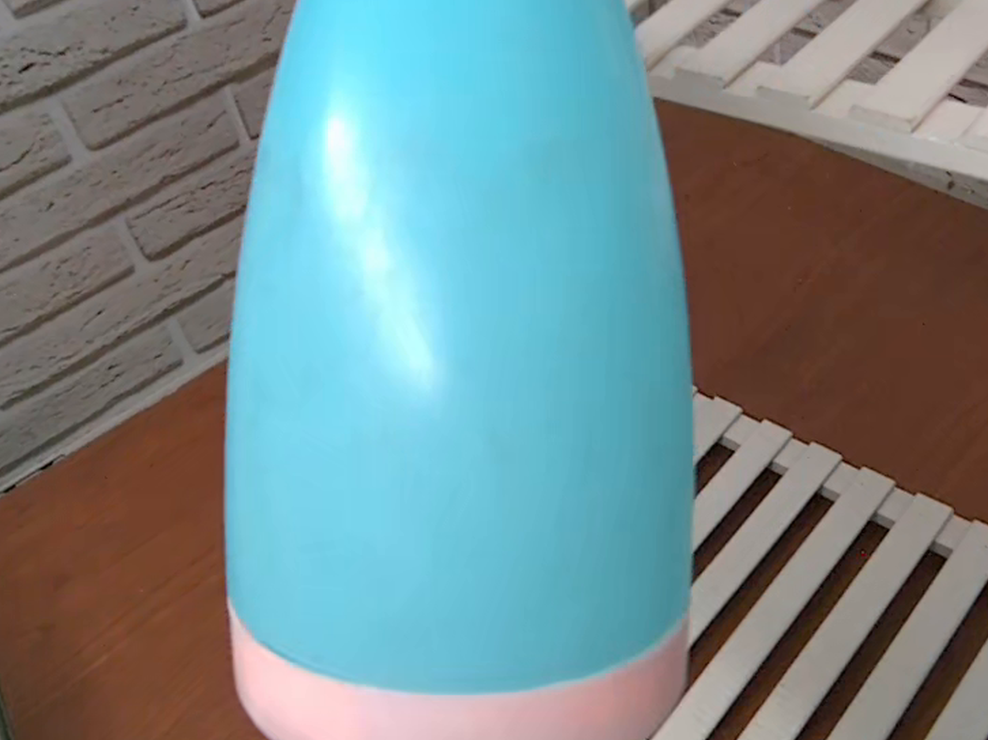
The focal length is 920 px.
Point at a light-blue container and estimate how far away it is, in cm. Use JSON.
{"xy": [457, 374], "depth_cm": 12.2}
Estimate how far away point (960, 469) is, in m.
0.53
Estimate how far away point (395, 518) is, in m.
0.12
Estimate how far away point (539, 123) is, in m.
0.12
